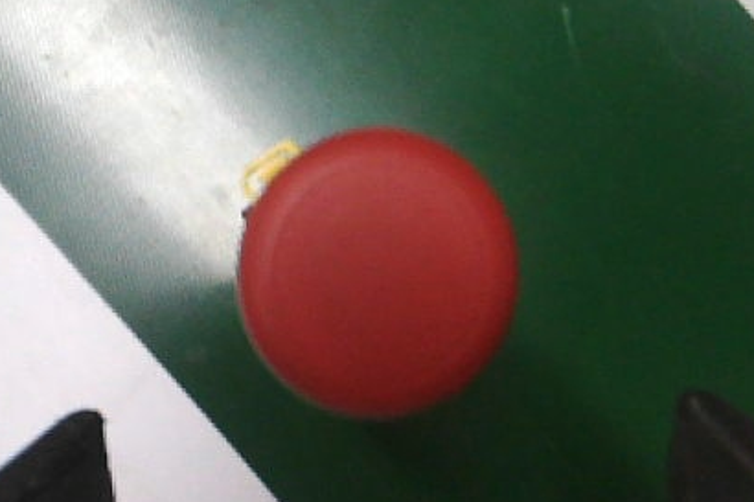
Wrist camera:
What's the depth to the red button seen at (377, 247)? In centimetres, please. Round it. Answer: 11 cm
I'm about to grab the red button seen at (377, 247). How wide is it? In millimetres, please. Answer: 35 mm
